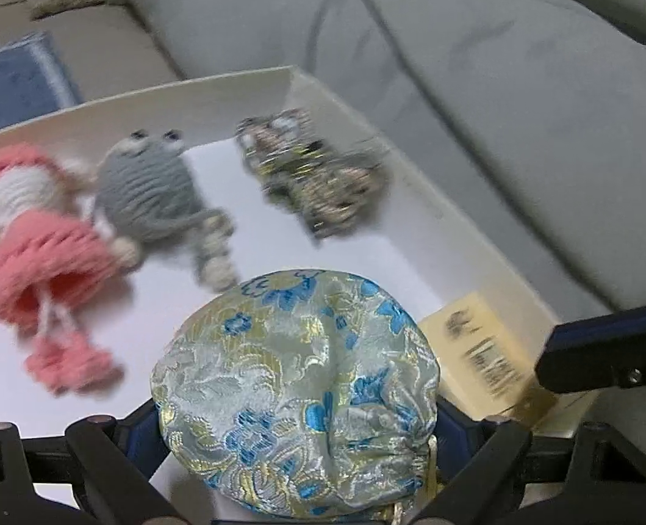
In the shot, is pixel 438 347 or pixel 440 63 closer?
pixel 438 347

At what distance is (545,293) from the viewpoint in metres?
0.211

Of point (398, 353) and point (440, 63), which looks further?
point (440, 63)

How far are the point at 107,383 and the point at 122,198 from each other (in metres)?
0.085

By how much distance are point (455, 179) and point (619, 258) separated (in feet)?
0.329

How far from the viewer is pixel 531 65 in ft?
0.768

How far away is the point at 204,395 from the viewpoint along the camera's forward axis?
117mm

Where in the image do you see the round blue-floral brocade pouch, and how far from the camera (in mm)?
(296,394), 114 mm

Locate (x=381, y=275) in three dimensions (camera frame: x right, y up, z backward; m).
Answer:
(0.032, -0.007, -0.251)

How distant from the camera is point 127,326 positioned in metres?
0.193

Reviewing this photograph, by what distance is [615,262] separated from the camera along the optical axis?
0.187m

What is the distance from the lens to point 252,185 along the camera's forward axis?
0.889 ft

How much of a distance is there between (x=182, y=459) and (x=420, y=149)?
0.211 meters

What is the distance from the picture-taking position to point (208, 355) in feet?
0.410

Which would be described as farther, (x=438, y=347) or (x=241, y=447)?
(x=438, y=347)

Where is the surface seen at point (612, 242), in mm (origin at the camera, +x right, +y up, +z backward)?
(141, 12, -190)

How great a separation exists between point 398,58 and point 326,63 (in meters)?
0.050

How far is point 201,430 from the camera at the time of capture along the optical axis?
0.366 feet
